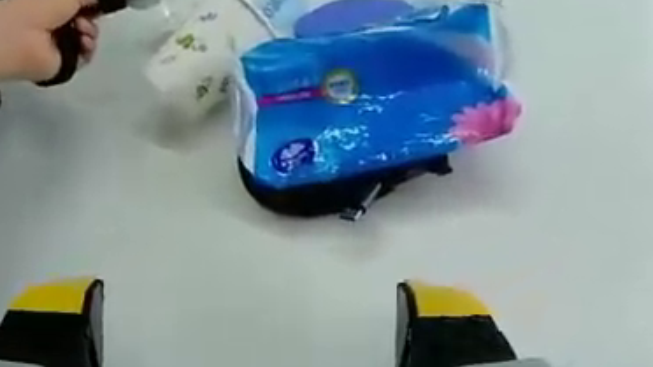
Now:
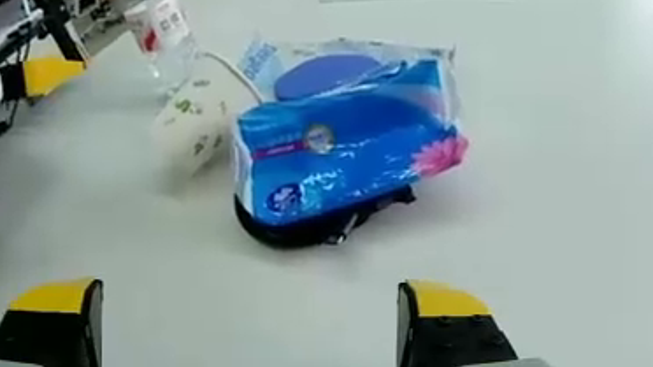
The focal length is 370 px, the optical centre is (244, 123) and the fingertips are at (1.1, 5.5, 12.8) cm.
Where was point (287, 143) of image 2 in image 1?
[301, 89]
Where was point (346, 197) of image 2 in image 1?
[369, 161]
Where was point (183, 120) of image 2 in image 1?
[184, 58]
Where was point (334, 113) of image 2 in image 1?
[360, 56]
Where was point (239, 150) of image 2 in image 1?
[241, 94]
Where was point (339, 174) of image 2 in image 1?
[362, 132]
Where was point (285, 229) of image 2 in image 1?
[292, 194]
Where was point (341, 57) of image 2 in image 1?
out of view
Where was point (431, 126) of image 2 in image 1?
[477, 83]
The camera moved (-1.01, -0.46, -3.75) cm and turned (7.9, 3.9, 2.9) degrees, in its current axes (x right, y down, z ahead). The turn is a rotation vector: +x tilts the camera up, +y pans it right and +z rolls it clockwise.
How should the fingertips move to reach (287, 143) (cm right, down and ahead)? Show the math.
In image 1: (301, 89)
Lens distortion: small
With the camera's turn undone = (301, 89) rotated by (-7.9, -3.9, -2.9) degrees = (275, 138)
Parallax in x = 275 - 287 = -12 px
Pixels from centre = 275 - 244 = 31 px
Depth = (focal length · move right - pixels from centre · move ahead) / parallax = (370 · (-1.01) - 31 · (-3.75)) / (-12) = (-373.7 - (-116.25)) / (-12) = -257.45 / (-12) = 21.5 cm
Right of the camera = (x - centre x) · depth / focal length = (287 - 244) · 21.5 / 370 = 2.5 cm
Down from the camera = (y - centre y) · depth / focal length = (143 - 123) · 21.5 / 370 = 1.2 cm
From the fingertips = (right, down, depth) - fingertips = (2.5, 1.2, 21.5) - (1.1, 5.5, 12.8) = (1.4, -4.3, 8.7) cm
Would closing now pinch that exact spot? no
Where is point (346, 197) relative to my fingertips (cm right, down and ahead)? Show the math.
In image 1: (369, 161)
Lens distortion: small
With the camera's turn undone = (369, 161) rotated by (-7.9, -3.9, -2.9) degrees = (347, 206)
Parallax in y = 206 - 197 = 9 px, too small to triangulate
Depth ≈ 19.2 cm
Right of the camera ≈ 5.5 cm
Down from the camera ≈ 4.0 cm
From the fingertips = (right, down, depth) - fingertips = (5.5, 4.0, 19.2) - (1.1, 5.5, 12.8) = (4.4, -1.5, 6.4) cm
Would closing now pinch that exact spot? no
